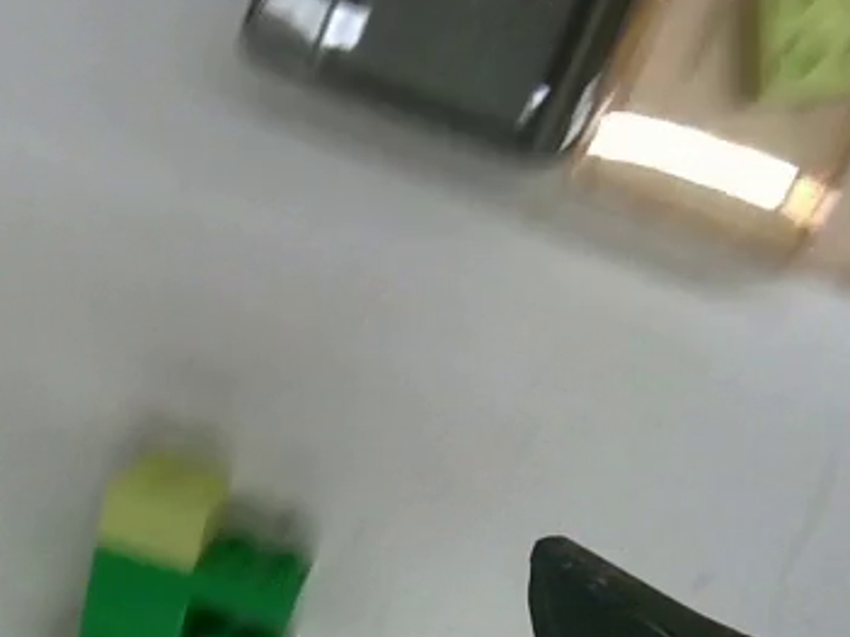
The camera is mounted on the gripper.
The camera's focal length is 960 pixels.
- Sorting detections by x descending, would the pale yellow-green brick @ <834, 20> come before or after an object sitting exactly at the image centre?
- Before.
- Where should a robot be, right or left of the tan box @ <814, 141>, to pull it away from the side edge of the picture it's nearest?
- Left.
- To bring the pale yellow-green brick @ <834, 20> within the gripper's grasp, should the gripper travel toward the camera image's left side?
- No.
